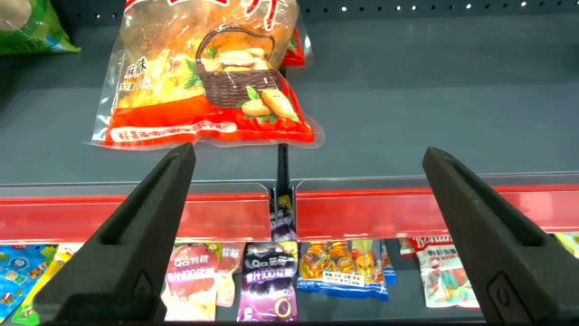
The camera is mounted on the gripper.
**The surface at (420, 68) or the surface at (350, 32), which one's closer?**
the surface at (420, 68)

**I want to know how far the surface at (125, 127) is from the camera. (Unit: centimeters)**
31.8 cm

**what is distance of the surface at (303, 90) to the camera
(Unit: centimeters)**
37.2 cm

